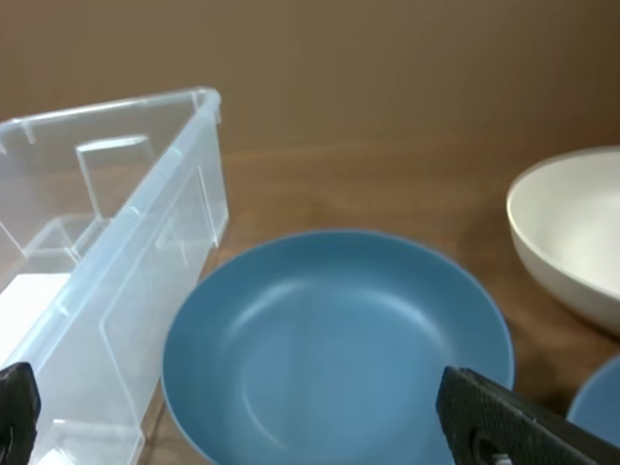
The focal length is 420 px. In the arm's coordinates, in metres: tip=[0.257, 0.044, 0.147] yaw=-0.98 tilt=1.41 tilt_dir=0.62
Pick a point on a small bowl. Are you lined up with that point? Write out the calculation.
Small bowl: at (587, 198)
Going straight down, the gripper lands: below the picture
Error right in the picture ≈ 0.261 m
Error up in the picture ≈ 0.250 m
Picture right, in the arm's axes = (cos(yaw), sin(yaw)) = (cos(-0.98), sin(-0.98)) = (0.557, -0.830)
Picture up, in the arm's axes = (-sin(yaw), cos(yaw)) = (0.830, 0.557)
Move = error right × picture right + error up × picture up = 0.261 × (0.557, -0.830) + 0.250 × (0.830, 0.557) = (0.353, -0.077) m
Goal = tip + move = (0.257, 0.044) + (0.353, -0.077) = (0.610, -0.033) m
Distance to move = √(0.353² + (-0.077)²) = 0.361 m
Lined up (within 0.02 m)? 0.361 ≥ 0.02, so no
